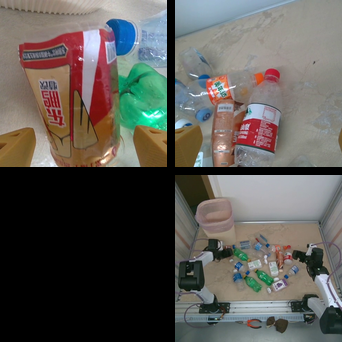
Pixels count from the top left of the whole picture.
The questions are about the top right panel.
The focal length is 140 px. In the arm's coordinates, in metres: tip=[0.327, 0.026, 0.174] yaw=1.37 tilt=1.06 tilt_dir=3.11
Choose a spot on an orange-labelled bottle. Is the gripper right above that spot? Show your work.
Orange-labelled bottle: at (228, 88)
Where the gripper would land: (299, 153)
Gap right in the image ≈ -0.116 m
Gap up in the image ≈ 0.110 m
Image right, in the arm's axes = (cos(yaw), sin(yaw)) = (cos(1.37), sin(1.37)) = (0.199, 0.980)
Image up, in the arm's axes = (-sin(yaw), cos(yaw)) = (-0.980, 0.199)
Move = gap right × image right + gap up × image up = -0.116 × (0.199, 0.980) + 0.110 × (-0.980, 0.199) = (-0.131, -0.092) m
Target = tip + move = (0.327, 0.026) + (-0.131, -0.092) = (0.196, -0.066) m
Distance to move = √((-0.131)² + (-0.092)²) = 0.160 m
Lined up (within 0.02 m)? 0.160 ≥ 0.02, so no
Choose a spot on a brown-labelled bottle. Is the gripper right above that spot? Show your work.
Brown-labelled bottle: at (223, 132)
Where the gripper would land: (299, 153)
Gap right in the image ≈ -0.114 m
Gap up in the image ≈ 0.029 m
Image right, in the arm's axes = (cos(yaw), sin(yaw)) = (cos(1.37), sin(1.37)) = (0.199, 0.980)
Image up, in the arm's axes = (-sin(yaw), cos(yaw)) = (-0.980, 0.199)
Move = gap right × image right + gap up × image up = -0.114 × (0.199, 0.980) + 0.029 × (-0.980, 0.199) = (-0.051, -0.106) m
Target = tip + move = (0.327, 0.026) + (-0.051, -0.106) = (0.276, -0.080) m
Distance to move = √((-0.051)² + (-0.106)²) = 0.118 m
Lined up (within 0.02 m)? 0.118 ≥ 0.02, so no
